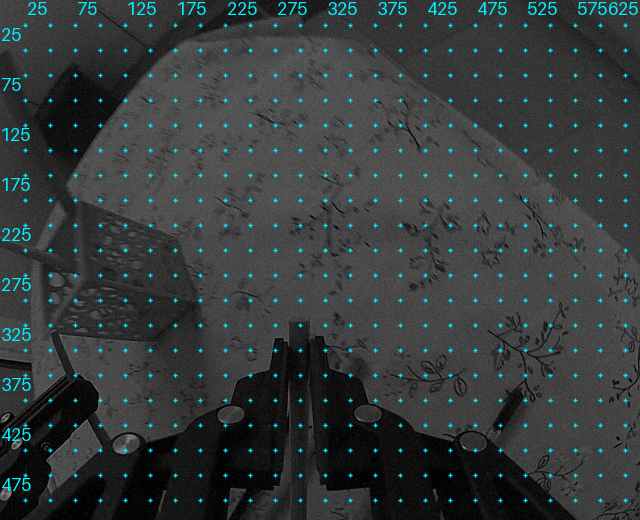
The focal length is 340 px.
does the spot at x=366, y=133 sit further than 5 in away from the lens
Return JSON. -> {"value": true}
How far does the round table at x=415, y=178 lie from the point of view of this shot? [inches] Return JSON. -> {"value_in": 7.7}
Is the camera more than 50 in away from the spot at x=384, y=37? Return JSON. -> {"value": false}
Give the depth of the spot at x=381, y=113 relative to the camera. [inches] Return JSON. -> {"value_in": 8.5}
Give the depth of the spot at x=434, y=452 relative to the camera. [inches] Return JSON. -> {"value_in": 2.7}
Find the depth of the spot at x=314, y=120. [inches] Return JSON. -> {"value_in": 9.5}
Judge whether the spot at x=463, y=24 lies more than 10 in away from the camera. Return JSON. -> {"value": true}
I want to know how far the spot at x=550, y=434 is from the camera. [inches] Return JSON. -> {"value_in": 5.0}
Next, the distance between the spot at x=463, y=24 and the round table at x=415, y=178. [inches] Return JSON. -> {"value_in": 22.3}
